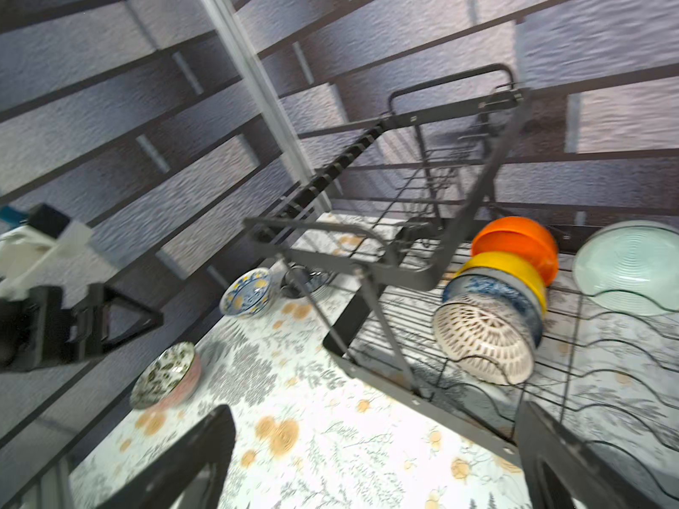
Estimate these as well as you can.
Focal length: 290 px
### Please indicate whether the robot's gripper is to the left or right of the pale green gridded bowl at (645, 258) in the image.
left

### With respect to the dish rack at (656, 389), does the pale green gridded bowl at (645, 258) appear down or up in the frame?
up

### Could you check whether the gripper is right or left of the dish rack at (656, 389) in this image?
left

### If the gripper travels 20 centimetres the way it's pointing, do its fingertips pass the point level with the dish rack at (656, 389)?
yes

